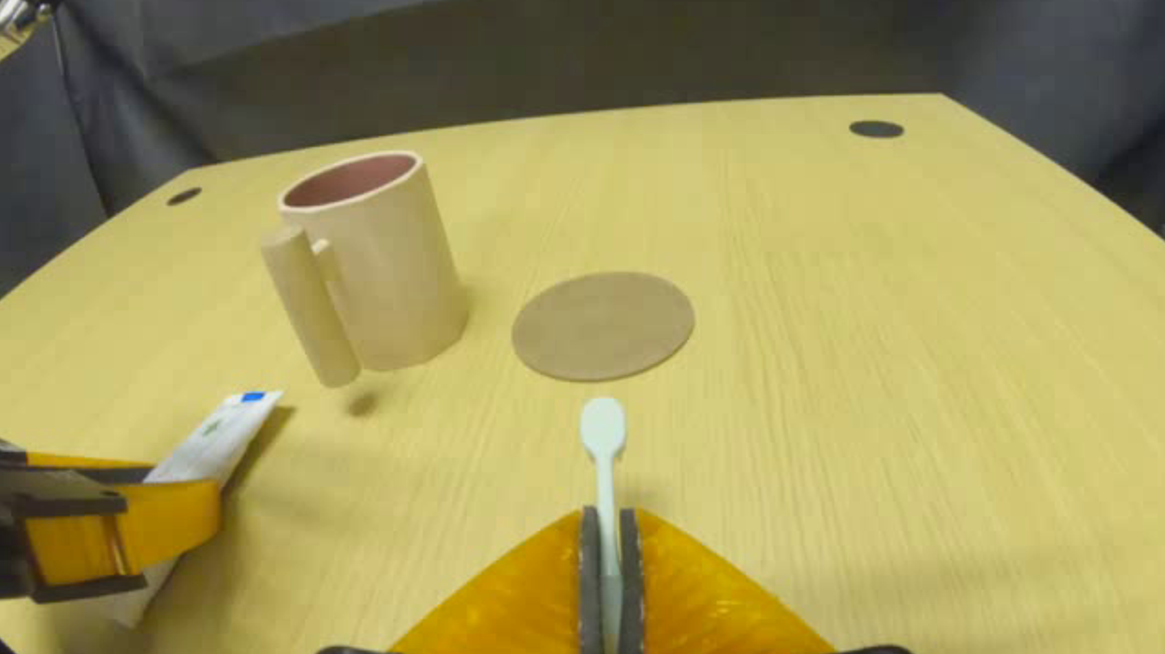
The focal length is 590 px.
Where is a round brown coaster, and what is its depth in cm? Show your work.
Position in the image: (609, 322)
Edges: (513, 326), (693, 326)
Apparent size = 693 − 513 = 180 px
Actual size ≈ 8.9 cm
Depth = focal length × actual size / apparent size = 590 × 8.9 / 180 = 29.2 cm
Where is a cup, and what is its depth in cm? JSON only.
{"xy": [364, 276], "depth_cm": 24.0}
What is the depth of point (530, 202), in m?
0.442
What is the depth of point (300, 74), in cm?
67.2
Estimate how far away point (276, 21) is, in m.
0.631
